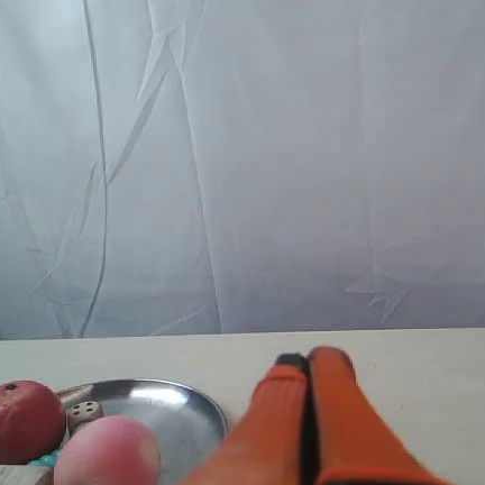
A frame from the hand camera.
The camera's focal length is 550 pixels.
fingertips to the peach at pixel (107,468) along approach axis - 22.5 centimetres.
the red ball at pixel (15,426) offset from the fingertips along pointing direction - 29.1 centimetres.
the red ball at pixel (15,426) horizontal side vs hand - Left.
the peach at pixel (107,468) left or right of hand - Left.
